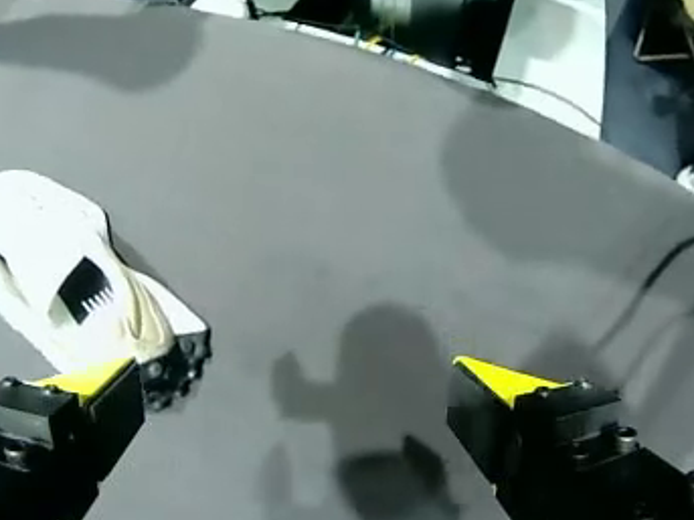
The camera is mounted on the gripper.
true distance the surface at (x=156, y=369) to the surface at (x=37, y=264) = 11.7 cm
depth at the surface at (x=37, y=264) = 24.7 cm
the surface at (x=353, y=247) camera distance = 33.7 cm
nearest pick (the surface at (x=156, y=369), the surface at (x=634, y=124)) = the surface at (x=156, y=369)
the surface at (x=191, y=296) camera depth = 32.8 cm
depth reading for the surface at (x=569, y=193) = 34.3 cm
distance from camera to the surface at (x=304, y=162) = 36.2 cm
